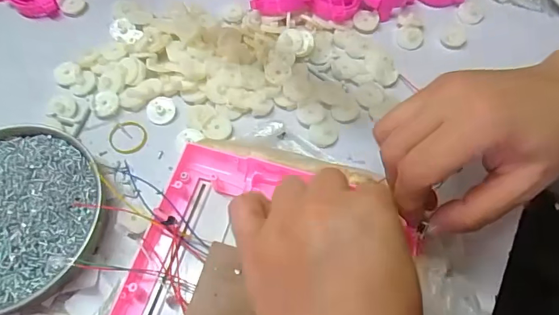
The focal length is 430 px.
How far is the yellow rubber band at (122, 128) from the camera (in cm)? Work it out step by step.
Edges: (108, 137), (147, 137)
True span ≈ 3.1 cm
Span in pixels = 147 - 108 = 39 px
Depth = focal length × true span / span in pixels = 430 × 3.1 / 39 = 34.2 cm
